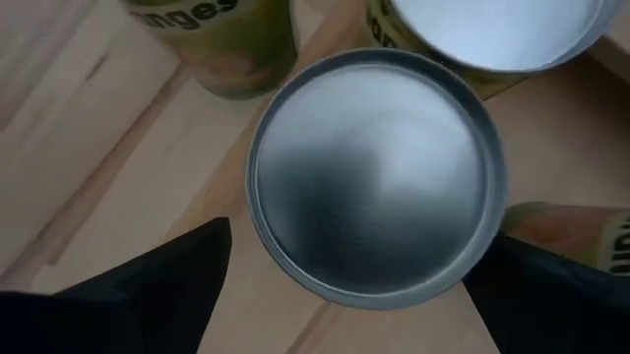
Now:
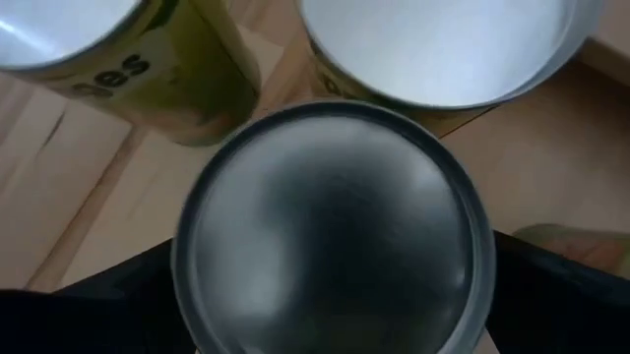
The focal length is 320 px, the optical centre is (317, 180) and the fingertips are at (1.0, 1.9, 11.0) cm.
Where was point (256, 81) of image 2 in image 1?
[296, 44]
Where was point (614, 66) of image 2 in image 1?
[618, 62]
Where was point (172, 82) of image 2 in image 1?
[247, 25]
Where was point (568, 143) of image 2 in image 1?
[567, 135]
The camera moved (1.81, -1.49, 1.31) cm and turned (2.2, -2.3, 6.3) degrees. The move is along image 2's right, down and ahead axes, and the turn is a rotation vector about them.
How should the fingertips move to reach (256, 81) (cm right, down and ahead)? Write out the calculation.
Match in image 1: (296, 44)
Lens distortion: small
Corrected for the turn = (296, 44) rotated by (-2.2, 2.3, -6.3) degrees = (295, 61)
Shift in x = 295 - 256 = 39 px
Pixels from centre = 295 - 317 = -22 px
Depth = (focal length * move right - pixels from centre * move ahead) / shift = (320 * 1.81 - (-22) * 1.31) / 39 = (579.2 - (-28.82)) / 39 = 608.02 / 39 = 15.6 cm
Right of the camera = (x - centre x) * depth / focal length = (256 - 317) * 15.6 / 320 = -3.0 cm
Down from the camera = (y - centre y) * depth / focal length = (81 - 180) * 15.6 / 320 = -4.8 cm
Offset = (right, down, depth) - fingertips = (-3.0, -4.8, 15.6) - (1.0, 1.9, 11.0) = (-4.0, -6.7, 4.6) cm
Between the fingers? no
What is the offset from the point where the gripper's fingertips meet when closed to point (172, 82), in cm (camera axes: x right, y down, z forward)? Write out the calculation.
Match in image 1: (247, 25)
Lens distortion: small
Corrected for the turn = (247, 25) rotated by (-2.2, 2.3, -6.3) degrees = (246, 49)
Shift in x = 246 - 172 = 74 px
Pixels from centre = 246 - 317 = -71 px
Depth = (focal length * move right - pixels from centre * move ahead) / shift = (320 * 1.81 - (-71) * 1.31) / 74 = (579.2 - (-93.01)) / 74 = 672.21 / 74 = 9.1 cm
Right of the camera = (x - centre x) * depth / focal length = (172 - 317) * 9.1 / 320 = -4.1 cm
Down from the camera = (y - centre y) * depth / focal length = (82 - 180) * 9.1 / 320 = -2.8 cm
Offset = (right, down, depth) - fingertips = (-4.1, -2.8, 9.1) - (1.0, 1.9, 11.0) = (-5.1, -4.7, -1.9) cm
Between the fingers? no
